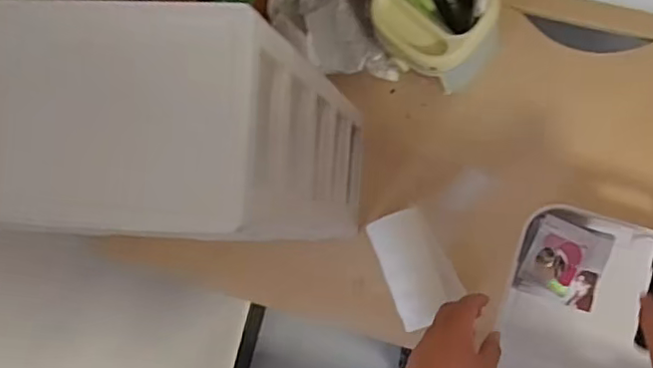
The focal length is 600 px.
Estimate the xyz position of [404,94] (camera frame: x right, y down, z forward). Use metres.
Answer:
(0.089, -0.099, 0.677)

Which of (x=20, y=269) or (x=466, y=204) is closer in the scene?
(x=466, y=204)

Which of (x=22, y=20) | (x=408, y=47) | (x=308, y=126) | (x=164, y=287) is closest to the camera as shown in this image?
(x=22, y=20)

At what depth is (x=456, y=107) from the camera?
66.1cm

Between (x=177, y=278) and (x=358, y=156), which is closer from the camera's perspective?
(x=358, y=156)

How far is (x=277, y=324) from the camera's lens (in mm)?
1416

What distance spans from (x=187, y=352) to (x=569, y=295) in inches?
29.99

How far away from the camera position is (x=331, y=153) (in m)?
0.584

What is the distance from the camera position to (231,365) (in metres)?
1.282

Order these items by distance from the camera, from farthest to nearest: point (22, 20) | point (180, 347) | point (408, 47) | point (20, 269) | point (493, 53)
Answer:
point (180, 347), point (20, 269), point (493, 53), point (408, 47), point (22, 20)

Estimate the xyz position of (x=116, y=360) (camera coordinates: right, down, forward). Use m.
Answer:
(-0.302, 0.262, 0.929)

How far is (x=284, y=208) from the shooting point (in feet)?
1.500

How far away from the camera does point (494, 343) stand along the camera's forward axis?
493 millimetres

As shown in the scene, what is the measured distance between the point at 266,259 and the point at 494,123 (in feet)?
2.722

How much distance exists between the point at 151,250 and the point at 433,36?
0.547 m

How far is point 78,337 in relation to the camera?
839 mm

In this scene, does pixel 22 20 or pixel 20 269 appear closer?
pixel 22 20

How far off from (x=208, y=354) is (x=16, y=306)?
1.678 ft

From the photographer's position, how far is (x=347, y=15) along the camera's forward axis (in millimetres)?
646

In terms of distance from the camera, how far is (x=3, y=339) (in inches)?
28.51

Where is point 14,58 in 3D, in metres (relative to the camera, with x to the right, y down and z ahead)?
(-0.196, -0.079, 0.439)

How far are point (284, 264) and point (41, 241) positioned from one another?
0.711 m

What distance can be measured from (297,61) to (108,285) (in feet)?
1.668
